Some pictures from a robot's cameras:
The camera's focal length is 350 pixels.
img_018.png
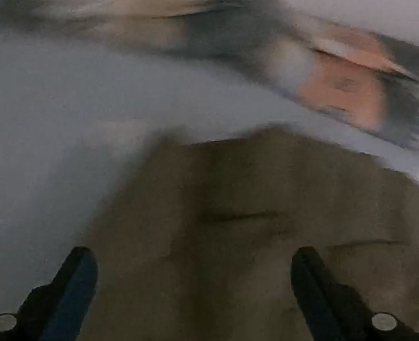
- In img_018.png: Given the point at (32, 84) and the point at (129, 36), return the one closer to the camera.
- the point at (32, 84)
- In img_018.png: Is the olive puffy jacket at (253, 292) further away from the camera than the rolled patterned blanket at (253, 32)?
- no
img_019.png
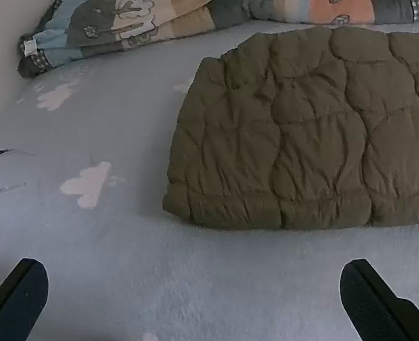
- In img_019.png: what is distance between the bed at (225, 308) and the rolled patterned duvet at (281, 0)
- around 77.8 cm
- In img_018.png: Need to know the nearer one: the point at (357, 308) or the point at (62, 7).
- the point at (357, 308)
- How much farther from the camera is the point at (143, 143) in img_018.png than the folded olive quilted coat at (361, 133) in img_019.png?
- 9.2 cm
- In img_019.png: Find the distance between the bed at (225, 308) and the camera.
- around 35.6 cm
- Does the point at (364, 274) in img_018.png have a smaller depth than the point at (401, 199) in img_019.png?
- yes
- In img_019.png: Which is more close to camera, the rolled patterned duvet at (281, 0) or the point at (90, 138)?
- the point at (90, 138)
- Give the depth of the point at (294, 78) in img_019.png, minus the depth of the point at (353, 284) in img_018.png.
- 22.1 cm
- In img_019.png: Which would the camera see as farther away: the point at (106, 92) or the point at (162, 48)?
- the point at (162, 48)
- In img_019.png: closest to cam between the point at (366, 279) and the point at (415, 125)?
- the point at (366, 279)
